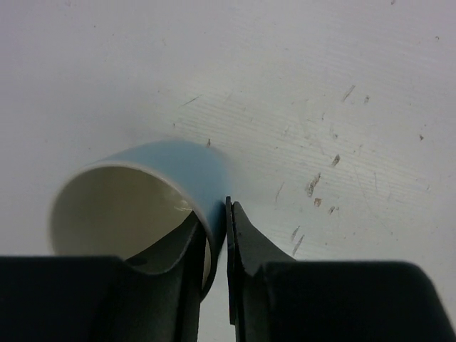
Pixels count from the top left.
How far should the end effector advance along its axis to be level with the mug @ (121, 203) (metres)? 0.014
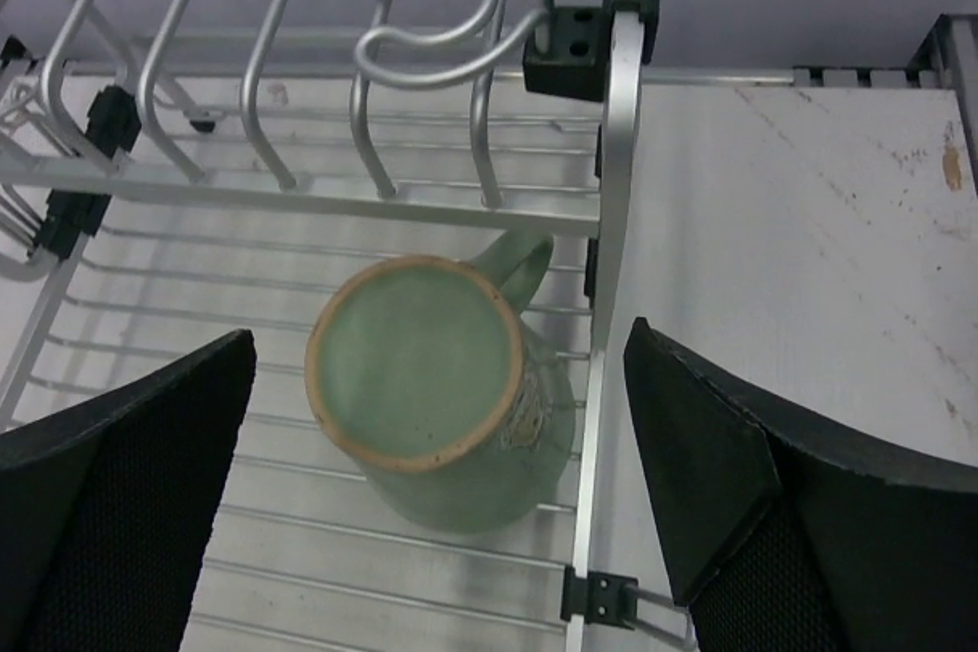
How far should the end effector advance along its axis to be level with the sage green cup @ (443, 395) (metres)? 0.021
